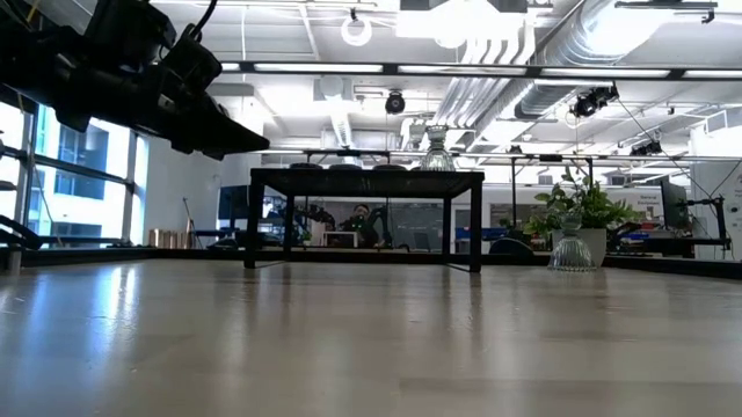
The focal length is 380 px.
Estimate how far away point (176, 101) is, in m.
0.388
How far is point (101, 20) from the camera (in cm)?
41.0
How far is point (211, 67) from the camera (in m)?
0.426
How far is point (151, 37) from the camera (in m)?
0.416
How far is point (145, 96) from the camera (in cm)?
32.1
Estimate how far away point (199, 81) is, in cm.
42.4
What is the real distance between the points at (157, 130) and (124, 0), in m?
0.179
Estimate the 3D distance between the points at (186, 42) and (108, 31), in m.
0.082
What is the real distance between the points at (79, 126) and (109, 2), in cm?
14.0
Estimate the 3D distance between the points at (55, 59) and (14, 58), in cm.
3.1
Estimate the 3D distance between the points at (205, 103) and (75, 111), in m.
0.146
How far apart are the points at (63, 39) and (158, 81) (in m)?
0.148
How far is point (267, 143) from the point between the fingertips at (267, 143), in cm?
0.4
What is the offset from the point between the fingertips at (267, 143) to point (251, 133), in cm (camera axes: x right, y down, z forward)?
-1.5, -0.8, -0.9
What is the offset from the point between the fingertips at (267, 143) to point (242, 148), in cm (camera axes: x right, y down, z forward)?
-2.5, 0.7, -0.4
